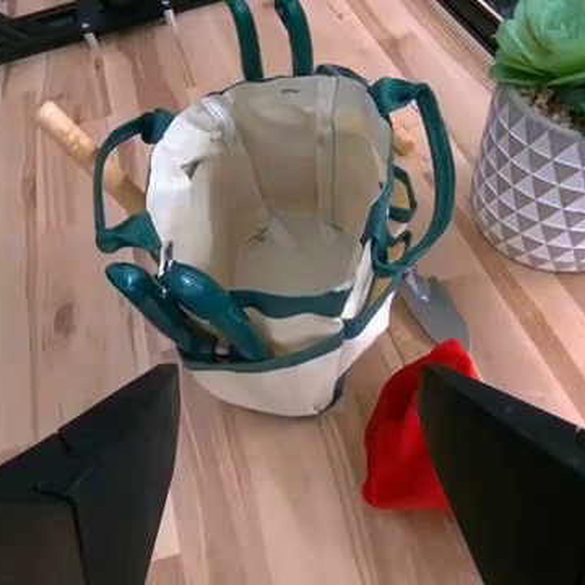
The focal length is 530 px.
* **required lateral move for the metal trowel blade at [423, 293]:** Right.
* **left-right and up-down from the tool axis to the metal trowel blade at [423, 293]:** 11 centimetres to the right, then 8 centimetres down.
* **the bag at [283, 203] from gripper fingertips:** 34 centimetres.
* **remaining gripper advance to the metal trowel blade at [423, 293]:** 27 centimetres.
